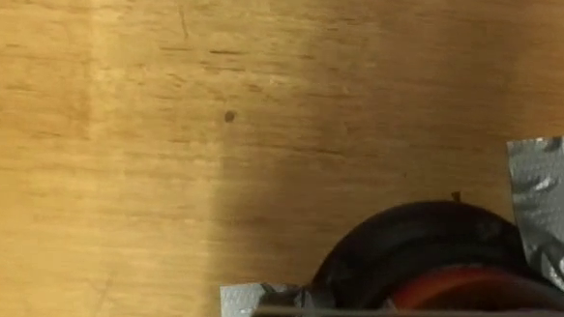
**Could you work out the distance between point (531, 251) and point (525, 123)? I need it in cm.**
Close to 4.9 cm.

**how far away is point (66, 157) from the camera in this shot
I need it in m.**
Maybe 0.276 m.

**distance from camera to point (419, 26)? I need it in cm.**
That's 26.5 cm.

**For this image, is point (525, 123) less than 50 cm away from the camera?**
yes

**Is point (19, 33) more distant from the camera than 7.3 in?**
yes

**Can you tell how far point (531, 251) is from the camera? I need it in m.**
That's 0.261 m.

